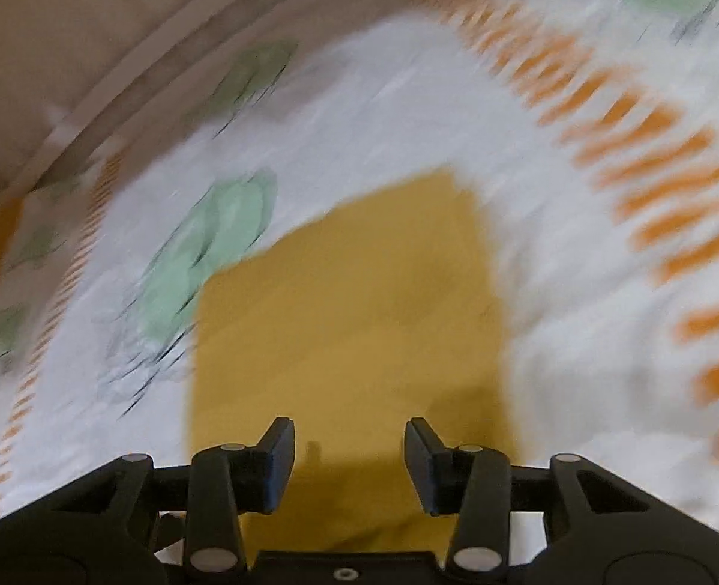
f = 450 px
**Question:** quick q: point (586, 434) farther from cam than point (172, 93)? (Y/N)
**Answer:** N.

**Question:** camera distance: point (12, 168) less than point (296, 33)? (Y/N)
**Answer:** N.

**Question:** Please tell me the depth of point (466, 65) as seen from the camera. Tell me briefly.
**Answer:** Point (466, 65) appears at a camera distance of 42.4 cm.

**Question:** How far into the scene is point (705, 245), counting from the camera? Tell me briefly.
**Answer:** The range from the camera to point (705, 245) is 17.8 cm.

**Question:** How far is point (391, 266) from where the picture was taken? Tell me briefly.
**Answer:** From the lens, point (391, 266) is about 28.1 cm away.

